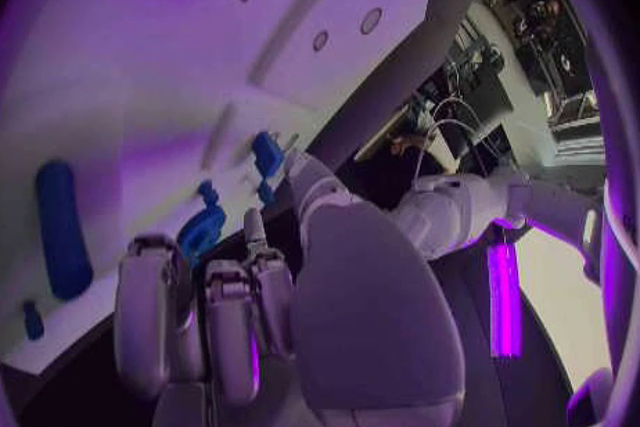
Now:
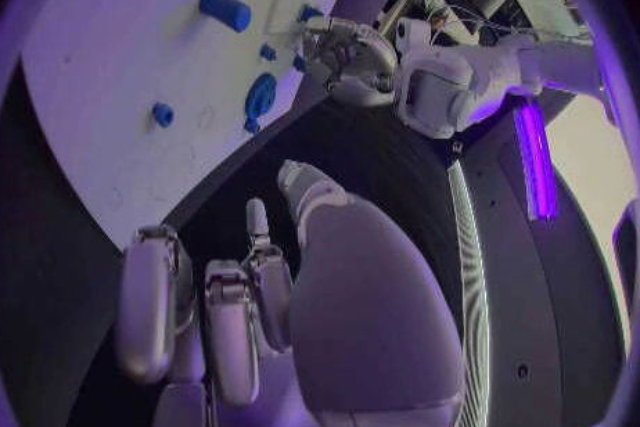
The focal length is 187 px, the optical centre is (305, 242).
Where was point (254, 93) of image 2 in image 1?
[188, 233]
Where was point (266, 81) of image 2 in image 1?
[208, 219]
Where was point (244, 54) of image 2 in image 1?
[168, 198]
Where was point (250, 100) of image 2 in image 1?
[183, 239]
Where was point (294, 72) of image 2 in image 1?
[257, 194]
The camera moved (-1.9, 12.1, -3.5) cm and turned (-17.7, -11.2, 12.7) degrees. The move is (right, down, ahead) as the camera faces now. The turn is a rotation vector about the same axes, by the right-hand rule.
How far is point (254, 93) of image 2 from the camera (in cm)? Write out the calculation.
In image 1: (188, 233)
Lens distortion: too large to triangulate
Depth ≈ 21.4 cm
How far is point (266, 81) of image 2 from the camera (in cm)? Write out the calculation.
In image 1: (208, 219)
Lens distortion: too large to triangulate
Depth ≈ 21.7 cm
